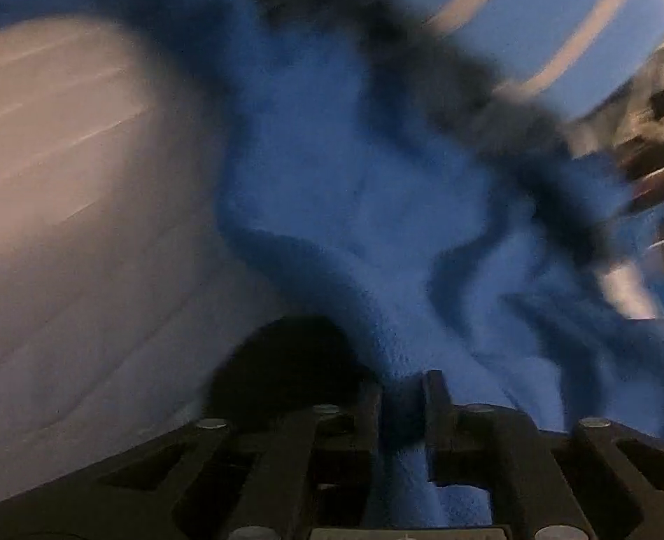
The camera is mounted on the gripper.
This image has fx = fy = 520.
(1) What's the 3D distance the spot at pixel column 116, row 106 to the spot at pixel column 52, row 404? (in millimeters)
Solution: About 202 mm.
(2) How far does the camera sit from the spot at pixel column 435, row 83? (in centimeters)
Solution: About 45 cm.
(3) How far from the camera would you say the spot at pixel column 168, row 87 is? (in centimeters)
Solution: About 36 cm.
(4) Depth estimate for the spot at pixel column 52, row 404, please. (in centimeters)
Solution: About 24 cm.
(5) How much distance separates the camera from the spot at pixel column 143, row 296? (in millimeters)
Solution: About 291 mm.
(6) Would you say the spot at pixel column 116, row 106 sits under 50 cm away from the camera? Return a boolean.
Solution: True
